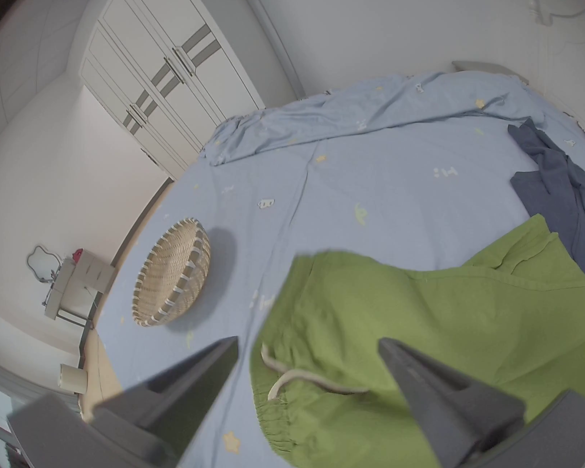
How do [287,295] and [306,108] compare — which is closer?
[287,295]

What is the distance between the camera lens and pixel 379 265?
24.7 cm

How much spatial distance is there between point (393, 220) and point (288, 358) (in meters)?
0.266

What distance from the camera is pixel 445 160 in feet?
1.008

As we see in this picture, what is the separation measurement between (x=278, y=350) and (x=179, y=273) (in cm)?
37.4

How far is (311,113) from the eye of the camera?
1.893 feet

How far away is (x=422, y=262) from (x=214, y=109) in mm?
1479

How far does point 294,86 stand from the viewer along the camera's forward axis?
1278mm

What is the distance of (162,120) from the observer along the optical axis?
1.276 m

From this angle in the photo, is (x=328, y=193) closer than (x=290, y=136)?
Yes

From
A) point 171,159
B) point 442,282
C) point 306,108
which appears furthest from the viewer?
point 171,159

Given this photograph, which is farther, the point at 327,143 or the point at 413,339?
the point at 327,143

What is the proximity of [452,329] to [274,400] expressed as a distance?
0.230m

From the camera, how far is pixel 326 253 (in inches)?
11.62

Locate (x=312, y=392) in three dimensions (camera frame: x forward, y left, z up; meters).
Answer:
(0.169, -0.020, -0.180)

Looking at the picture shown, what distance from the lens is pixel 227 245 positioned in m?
0.445

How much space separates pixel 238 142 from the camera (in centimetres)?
78.5

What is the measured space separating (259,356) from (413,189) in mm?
384

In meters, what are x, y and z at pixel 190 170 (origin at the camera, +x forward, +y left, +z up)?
(1.041, 0.621, 0.389)

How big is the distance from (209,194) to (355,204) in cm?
55.2

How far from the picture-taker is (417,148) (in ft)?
1.174

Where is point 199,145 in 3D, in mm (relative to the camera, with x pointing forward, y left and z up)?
(1453, 800, 767)

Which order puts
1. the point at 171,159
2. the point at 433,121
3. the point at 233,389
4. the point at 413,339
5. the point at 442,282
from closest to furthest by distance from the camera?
the point at 413,339 → the point at 442,282 → the point at 233,389 → the point at 433,121 → the point at 171,159
